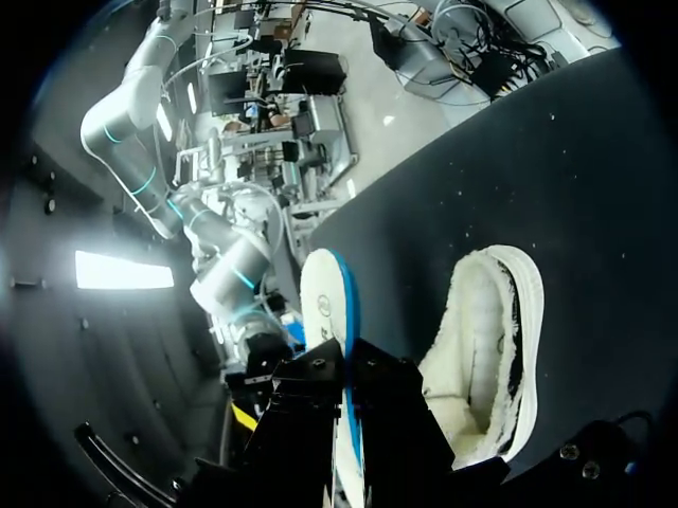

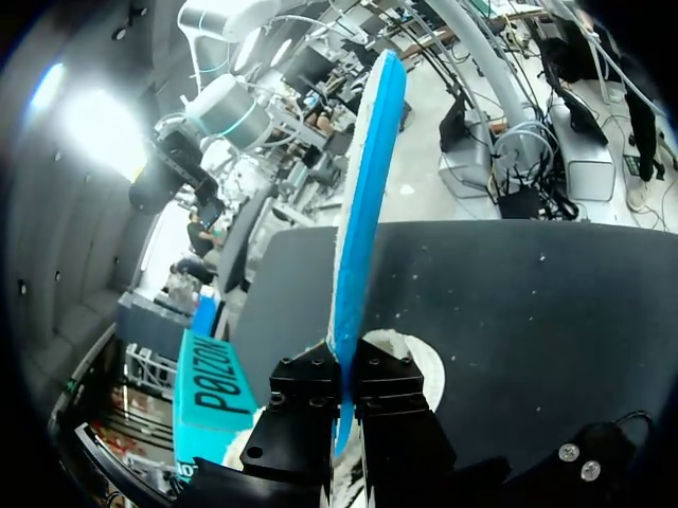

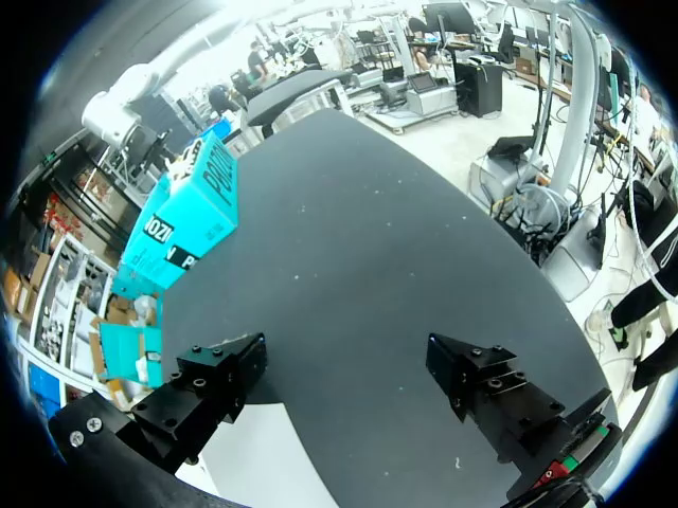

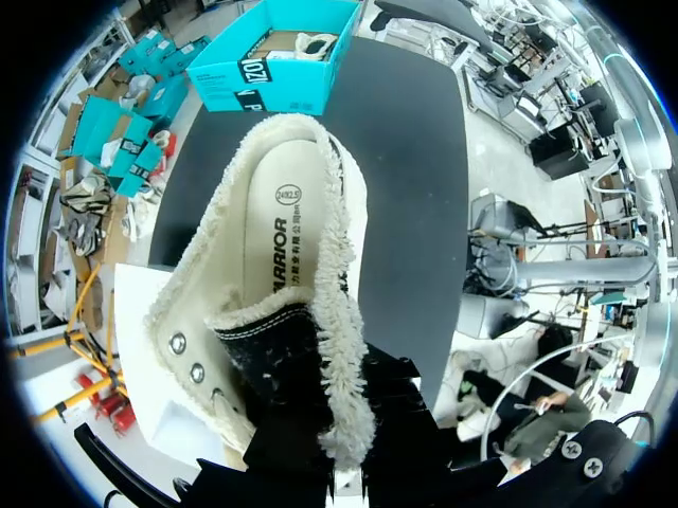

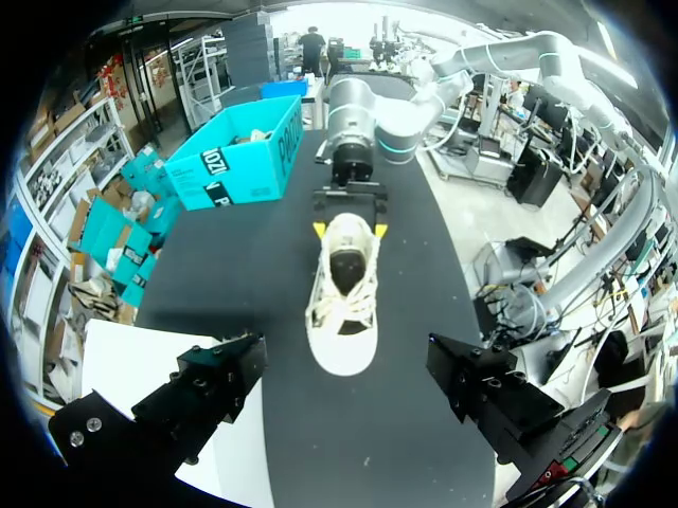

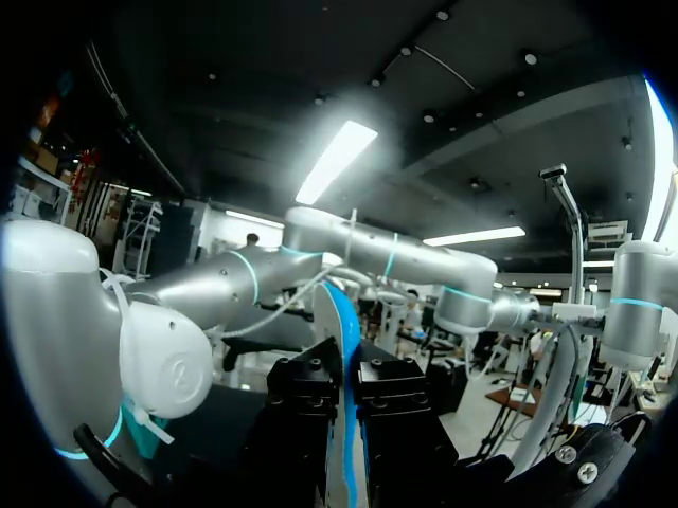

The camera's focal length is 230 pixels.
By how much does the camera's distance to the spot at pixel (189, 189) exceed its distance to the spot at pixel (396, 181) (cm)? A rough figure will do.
125 centimeters
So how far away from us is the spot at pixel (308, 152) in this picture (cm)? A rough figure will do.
290 centimeters
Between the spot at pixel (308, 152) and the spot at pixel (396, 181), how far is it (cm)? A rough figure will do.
131 centimeters
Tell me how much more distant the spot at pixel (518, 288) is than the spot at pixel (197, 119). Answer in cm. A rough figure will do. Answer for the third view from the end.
67 centimeters
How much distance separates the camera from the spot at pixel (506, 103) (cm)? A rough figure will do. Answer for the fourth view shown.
119 centimeters
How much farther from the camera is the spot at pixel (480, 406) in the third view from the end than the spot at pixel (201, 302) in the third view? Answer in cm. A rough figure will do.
81 centimeters
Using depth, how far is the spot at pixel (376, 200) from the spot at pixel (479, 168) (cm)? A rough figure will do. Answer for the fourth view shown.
140 centimeters
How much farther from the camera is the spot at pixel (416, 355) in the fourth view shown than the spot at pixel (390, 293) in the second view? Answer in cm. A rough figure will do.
19 centimeters
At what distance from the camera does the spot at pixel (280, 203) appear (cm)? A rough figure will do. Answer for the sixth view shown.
478 centimeters
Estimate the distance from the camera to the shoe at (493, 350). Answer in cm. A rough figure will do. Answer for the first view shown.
18 centimeters
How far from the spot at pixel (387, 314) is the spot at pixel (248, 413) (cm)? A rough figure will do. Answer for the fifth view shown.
26 centimeters
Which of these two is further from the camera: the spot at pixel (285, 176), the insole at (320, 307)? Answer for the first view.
The spot at pixel (285, 176)
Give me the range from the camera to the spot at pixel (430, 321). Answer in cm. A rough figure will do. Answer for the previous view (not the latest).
34 centimeters
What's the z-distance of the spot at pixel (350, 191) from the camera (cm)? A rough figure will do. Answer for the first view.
194 centimeters
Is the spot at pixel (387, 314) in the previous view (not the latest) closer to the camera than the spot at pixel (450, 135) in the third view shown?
Yes
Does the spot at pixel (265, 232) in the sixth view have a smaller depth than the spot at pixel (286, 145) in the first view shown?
No
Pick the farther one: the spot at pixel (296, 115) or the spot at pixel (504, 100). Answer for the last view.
The spot at pixel (296, 115)
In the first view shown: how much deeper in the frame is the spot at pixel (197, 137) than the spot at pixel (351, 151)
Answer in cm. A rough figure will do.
219 centimeters
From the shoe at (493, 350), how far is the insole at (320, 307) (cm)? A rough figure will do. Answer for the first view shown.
18 centimeters
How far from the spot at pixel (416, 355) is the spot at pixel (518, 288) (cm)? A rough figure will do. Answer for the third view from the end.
107 centimeters
